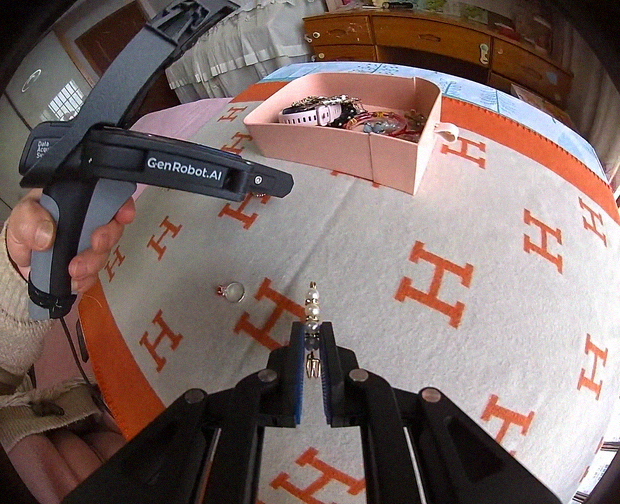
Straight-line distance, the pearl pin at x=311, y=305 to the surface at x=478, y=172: one hundred ninety-four millimetres.
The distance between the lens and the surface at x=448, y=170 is one hundred seventy-seven millimetres.
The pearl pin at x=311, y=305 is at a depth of one hundred thirty-one millimetres.
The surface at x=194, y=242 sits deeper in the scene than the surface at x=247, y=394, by one hundred fifty-three millimetres.
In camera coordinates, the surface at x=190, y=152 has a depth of ninety-four millimetres.
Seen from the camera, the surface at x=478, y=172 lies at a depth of one hundred sixty-eight millimetres.
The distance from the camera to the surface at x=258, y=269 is one hundred eighty-three millimetres.
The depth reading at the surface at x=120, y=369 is one hundred eighty millimetres.
